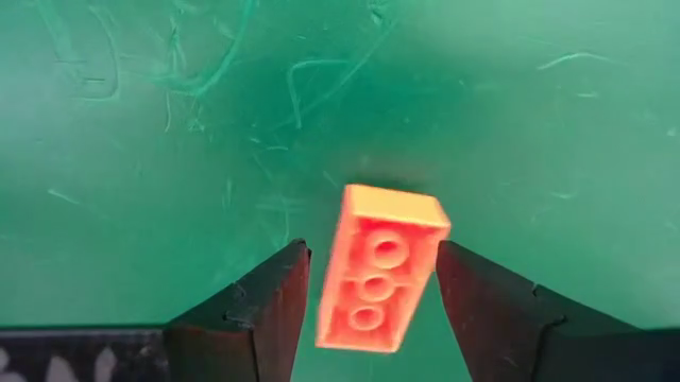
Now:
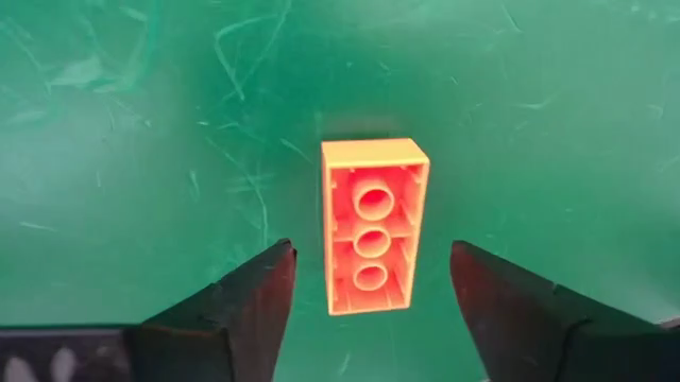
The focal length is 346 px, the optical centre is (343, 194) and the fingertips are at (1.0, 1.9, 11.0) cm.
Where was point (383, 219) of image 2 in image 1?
[391, 268]
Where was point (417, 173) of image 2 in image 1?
[433, 235]
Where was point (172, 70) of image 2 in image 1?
[242, 87]
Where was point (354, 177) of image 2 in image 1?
[375, 226]
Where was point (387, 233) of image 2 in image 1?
[392, 282]
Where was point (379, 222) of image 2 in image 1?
[387, 270]
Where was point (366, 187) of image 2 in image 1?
[383, 237]
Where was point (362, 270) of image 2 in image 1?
[360, 310]
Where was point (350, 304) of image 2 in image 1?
[340, 339]
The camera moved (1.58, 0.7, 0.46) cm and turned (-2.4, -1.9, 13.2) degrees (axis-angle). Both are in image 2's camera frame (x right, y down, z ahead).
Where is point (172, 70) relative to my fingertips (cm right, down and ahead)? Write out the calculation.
Same point in image 1: (242, 87)
Lens distortion: small
Without the rotation = (242, 87) rotated by (2.4, 1.9, -13.2) degrees = (230, 97)
Parallax in x = 230 - 172 = 58 px
Pixels from centre = 230 - 343 = -113 px
Depth = (focal length * move right - pixels from centre * move ahead) / parallax = (346 * 1.58 - (-113) * 0.46) / 58 = (546.68 - (-51.98)) / 58 = 598.66 / 58 = 10.3 cm
Right of the camera = (x - centre x) * depth / focal length = (172 - 343) * 10.3 / 346 = -5.1 cm
Down from the camera = (y - centre y) * depth / focal length = (70 - 194) * 10.3 / 346 = -3.7 cm
From the fingertips = (right, down, depth) - fingertips = (-5.1, -3.7, 10.3) - (1.0, 1.9, 11.0) = (-6.1, -5.6, -0.7) cm
If I closed now, would that point be between the fingertips? no
